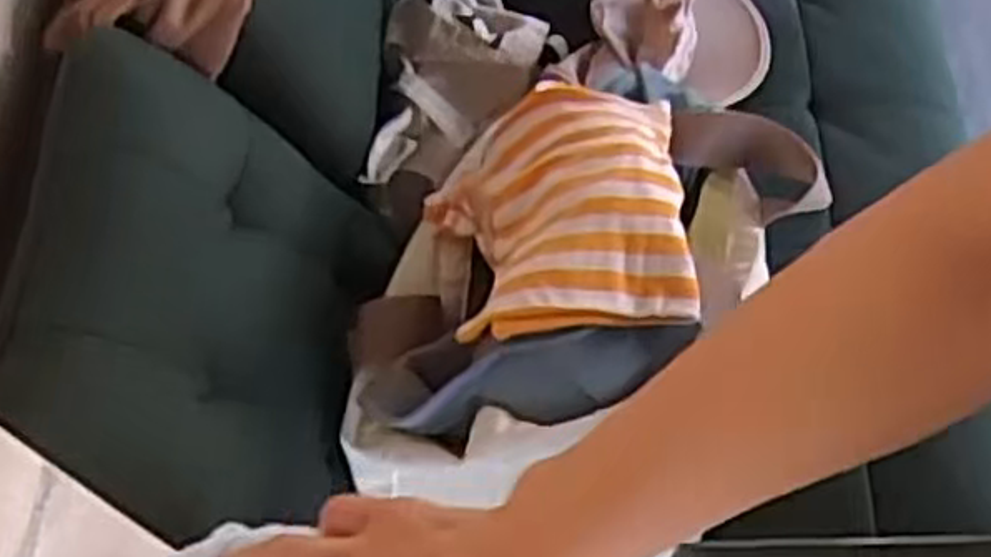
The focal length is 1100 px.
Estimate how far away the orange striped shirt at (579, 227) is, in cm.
84.1
